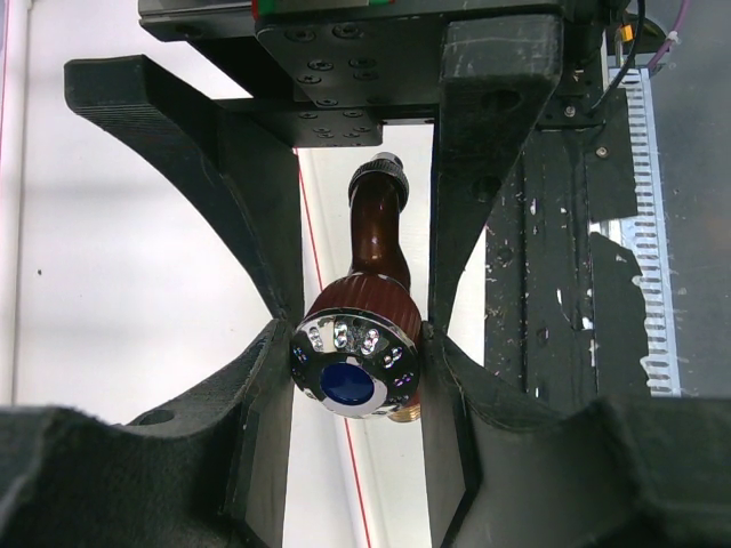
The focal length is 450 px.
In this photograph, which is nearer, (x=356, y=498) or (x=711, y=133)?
(x=356, y=498)

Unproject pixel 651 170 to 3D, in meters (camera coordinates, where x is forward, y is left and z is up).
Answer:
(0.439, -0.282, 0.105)

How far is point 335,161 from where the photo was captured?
0.506 m

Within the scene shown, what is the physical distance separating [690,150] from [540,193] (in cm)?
15.0

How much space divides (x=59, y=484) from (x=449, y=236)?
0.115 m

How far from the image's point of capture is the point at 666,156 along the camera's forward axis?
440mm

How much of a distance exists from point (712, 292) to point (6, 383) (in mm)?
730

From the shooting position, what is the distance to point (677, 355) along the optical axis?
389 millimetres

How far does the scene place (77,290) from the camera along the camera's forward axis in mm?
518

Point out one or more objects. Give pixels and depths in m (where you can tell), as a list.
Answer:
- bent spout (377,227): 0.161 m
- knob (400,412)

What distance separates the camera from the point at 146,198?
0.538m

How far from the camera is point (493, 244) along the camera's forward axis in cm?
45.0

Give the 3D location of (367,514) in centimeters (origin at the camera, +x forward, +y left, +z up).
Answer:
(39.2, -0.1, -20.9)

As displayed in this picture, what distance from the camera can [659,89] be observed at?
1.516 feet

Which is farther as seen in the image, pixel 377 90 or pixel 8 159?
pixel 8 159

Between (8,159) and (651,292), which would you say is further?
(8,159)

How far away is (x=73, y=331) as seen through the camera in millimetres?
503

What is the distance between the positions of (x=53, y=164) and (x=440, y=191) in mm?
638
